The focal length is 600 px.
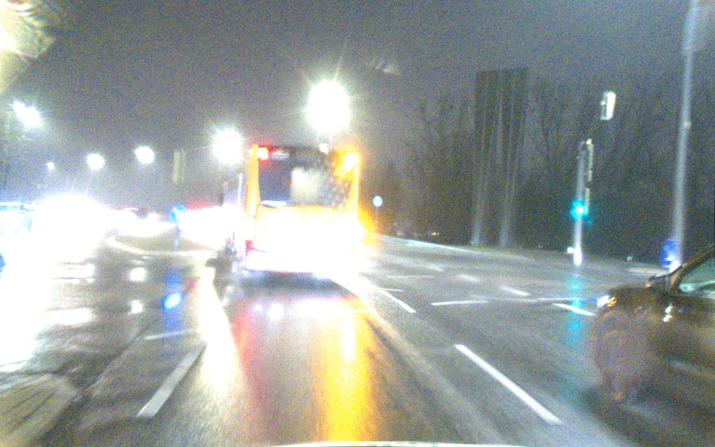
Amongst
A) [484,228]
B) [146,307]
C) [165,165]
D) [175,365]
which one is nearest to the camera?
[175,365]

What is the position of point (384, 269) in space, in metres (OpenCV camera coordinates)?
(0.67, 1.49, 18.77)

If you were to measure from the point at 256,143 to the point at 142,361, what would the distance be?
6.97 m

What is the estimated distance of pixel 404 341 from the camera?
794 centimetres

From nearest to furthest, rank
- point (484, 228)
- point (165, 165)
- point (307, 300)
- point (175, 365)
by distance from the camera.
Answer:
point (175, 365) < point (307, 300) < point (165, 165) < point (484, 228)

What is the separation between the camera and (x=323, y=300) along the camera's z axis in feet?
42.8

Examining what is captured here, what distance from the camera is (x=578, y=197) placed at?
91.0 ft

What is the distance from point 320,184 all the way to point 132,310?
4817 mm

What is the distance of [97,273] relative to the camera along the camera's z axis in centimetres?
1386

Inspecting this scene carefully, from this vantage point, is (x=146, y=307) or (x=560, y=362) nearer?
(x=560, y=362)

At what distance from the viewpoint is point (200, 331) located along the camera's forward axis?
810cm

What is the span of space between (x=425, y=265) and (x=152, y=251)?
9.60 m

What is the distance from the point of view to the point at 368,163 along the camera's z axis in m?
13.3

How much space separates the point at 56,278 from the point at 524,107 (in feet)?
115

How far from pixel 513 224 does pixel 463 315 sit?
3227 centimetres

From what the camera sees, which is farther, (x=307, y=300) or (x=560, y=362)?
(x=307, y=300)

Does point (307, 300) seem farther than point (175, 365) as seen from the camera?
Yes

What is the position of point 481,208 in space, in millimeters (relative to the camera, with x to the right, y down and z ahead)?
(8335, -780, 42446)

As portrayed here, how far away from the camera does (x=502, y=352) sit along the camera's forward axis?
7.41 m

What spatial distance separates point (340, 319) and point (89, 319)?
5.73m

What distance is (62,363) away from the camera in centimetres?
605

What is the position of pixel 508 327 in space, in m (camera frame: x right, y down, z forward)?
(2.25, 1.59, 9.31)

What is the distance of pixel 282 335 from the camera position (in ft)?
41.5
